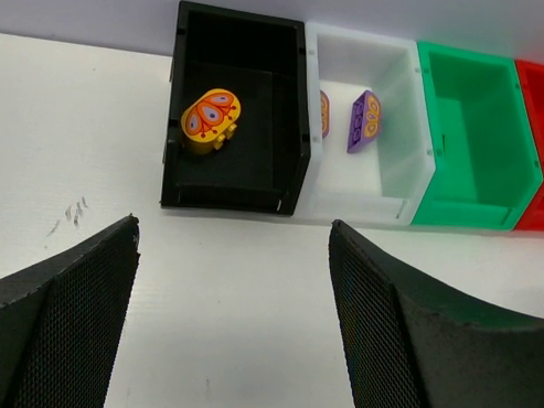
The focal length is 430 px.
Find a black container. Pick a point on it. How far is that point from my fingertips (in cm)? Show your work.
Where the fingertips would meet: at (231, 226), depth ≈ 14.9 cm
Black container: at (244, 53), depth ≈ 44.7 cm
Forward = object depth − fingertip depth = 44.7 − 14.9 = 29.8 cm
Right of the fingertips ≈ 0.1 cm
Down from the fingertips ≈ -14.3 cm
Straight-line distance = √(forward² + right² + down²) = √(29.8² + 0.1² + (-14.3)²) = 33.1 cm
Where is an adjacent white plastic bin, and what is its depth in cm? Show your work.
Position in the image: (374, 185)
Edge pixels: (362, 225), (374, 35)
Size in the image = √((374 − 362)² + (225 − 35)²) = 190 px
Real size ≈ 19.0 cm
Depth = focal length × real size / size in the image = 430 × 19.0 / 190 = 43.0 cm
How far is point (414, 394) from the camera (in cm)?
7.1
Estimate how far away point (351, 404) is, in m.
0.38
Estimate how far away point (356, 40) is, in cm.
42.9
